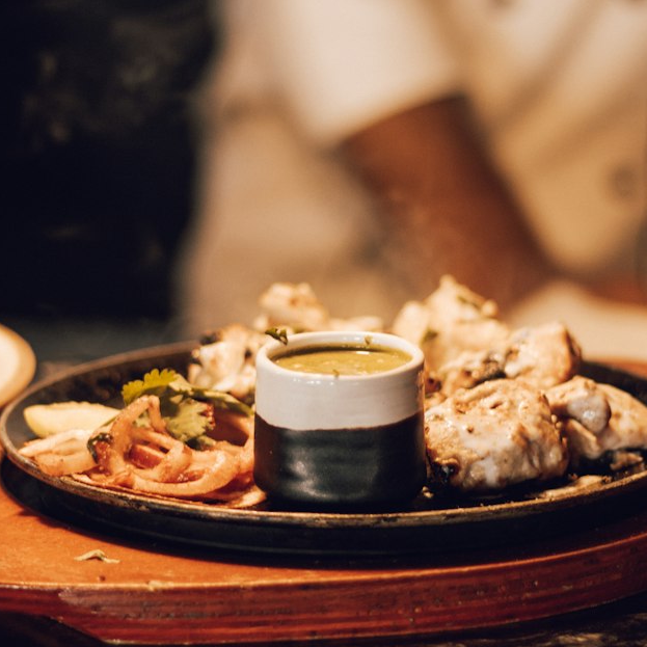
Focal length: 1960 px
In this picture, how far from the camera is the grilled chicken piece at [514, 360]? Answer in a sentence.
The distance between the lens and the grilled chicken piece at [514, 360] is 0.711 m.

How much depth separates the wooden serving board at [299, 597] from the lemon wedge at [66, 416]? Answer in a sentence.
From the viewpoint, the lemon wedge at [66, 416] is farther than the wooden serving board at [299, 597] by approximately 0.096 m.

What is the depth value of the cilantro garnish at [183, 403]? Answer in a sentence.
The picture puts the cilantro garnish at [183, 403] at a depth of 0.687 m.

